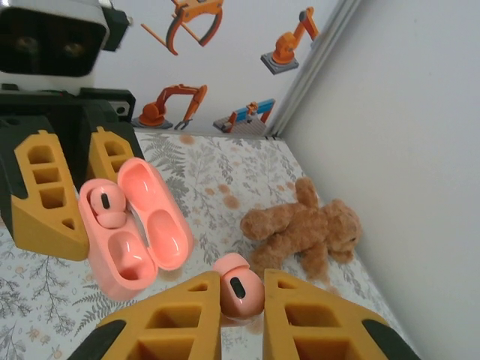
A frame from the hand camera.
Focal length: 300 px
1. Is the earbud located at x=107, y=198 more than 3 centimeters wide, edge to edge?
nope
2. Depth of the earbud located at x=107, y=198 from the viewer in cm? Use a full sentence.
Along the camera's viewing axis, the earbud located at x=107, y=198 is 13.8 centimeters out.
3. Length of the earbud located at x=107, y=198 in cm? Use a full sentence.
Along its longest axis, the earbud located at x=107, y=198 measures 2.1 centimeters.
